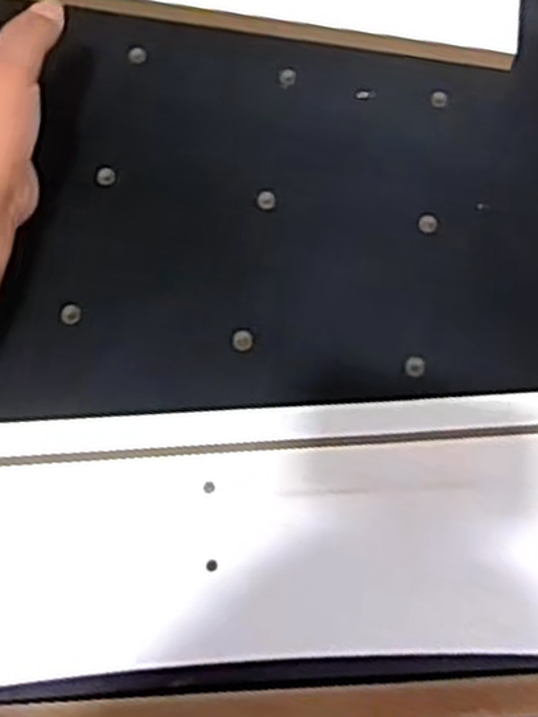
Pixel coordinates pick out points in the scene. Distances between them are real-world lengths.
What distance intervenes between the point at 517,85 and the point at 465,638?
0.924ft

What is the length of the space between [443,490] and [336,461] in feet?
0.155

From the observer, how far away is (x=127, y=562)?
0.433m

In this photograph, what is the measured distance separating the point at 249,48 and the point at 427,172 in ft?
0.397

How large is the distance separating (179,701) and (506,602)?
0.458ft

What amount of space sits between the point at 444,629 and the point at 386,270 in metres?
0.169

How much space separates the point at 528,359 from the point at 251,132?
0.183 meters

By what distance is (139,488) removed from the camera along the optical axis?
17.32 inches

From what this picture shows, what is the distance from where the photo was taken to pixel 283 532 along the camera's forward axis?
43.0 centimetres

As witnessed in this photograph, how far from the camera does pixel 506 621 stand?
421 mm

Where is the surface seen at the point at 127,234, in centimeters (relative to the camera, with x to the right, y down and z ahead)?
(-7.1, -6.3, 49.2)

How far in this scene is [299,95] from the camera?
51.5 centimetres

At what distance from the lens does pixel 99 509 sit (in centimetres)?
43.8

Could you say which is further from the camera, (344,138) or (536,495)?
(344,138)

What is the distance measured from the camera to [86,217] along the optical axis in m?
0.492

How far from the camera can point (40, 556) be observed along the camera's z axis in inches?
17.01

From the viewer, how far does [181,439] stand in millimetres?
447

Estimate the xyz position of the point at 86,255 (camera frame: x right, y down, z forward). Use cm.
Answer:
(-9.0, -5.1, 48.6)

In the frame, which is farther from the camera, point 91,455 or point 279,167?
point 279,167

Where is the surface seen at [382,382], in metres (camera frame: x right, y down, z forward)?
(0.054, 0.010, 0.472)
